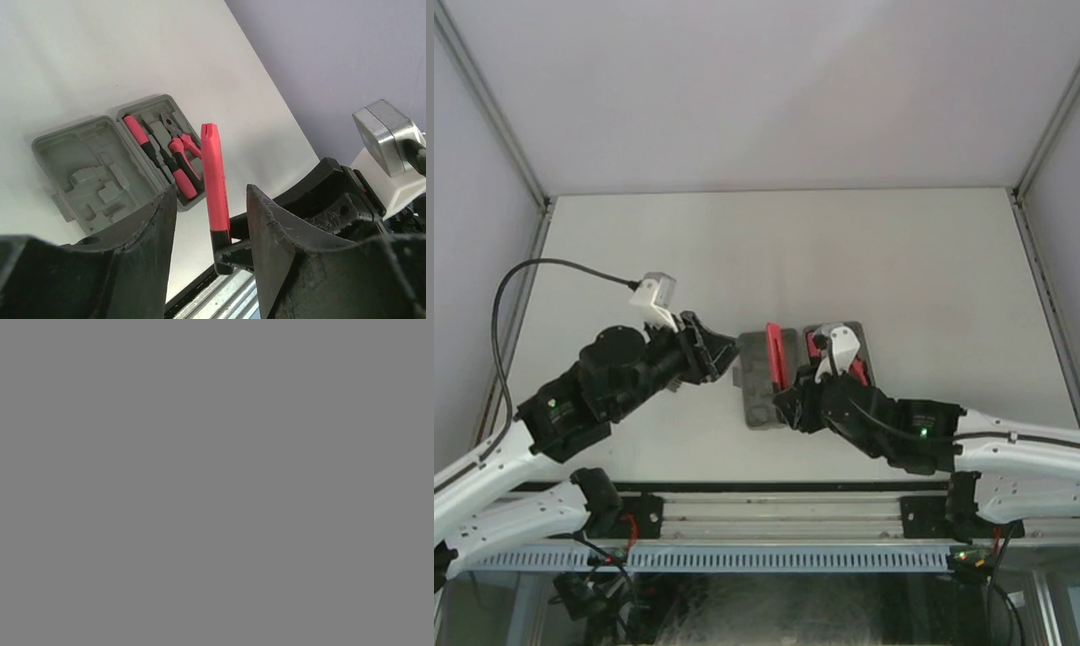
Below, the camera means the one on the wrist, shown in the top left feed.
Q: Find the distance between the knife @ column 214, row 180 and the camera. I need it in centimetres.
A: About 18.6 cm
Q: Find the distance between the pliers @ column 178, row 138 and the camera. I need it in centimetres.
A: About 47.0 cm
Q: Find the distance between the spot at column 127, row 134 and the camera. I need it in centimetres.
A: About 41.9 cm
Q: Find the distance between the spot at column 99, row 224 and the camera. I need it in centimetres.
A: About 35.8 cm
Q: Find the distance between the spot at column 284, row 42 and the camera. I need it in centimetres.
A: About 75.4 cm
